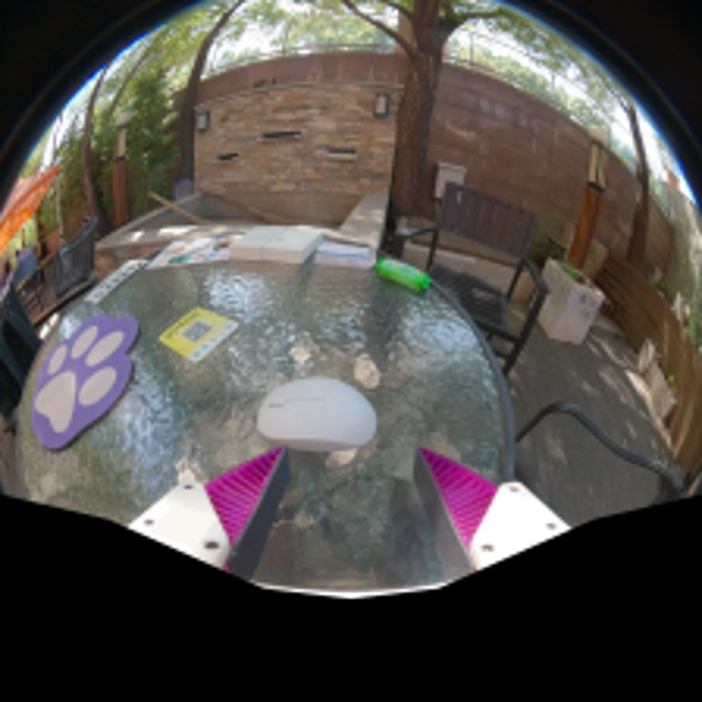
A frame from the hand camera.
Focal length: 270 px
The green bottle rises 0.025 m from the tabletop.
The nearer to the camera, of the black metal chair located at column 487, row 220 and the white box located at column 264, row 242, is the white box.
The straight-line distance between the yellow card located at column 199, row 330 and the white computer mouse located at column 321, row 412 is 0.215 m.
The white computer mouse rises 0.037 m from the tabletop.
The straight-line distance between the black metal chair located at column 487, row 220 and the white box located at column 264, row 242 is 1.100 m.
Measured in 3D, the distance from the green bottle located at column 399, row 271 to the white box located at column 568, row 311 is 1.884 m.
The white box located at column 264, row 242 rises 0.033 m from the tabletop.
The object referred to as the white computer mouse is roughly 0.090 m long.
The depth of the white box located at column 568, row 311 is 1.529 m.
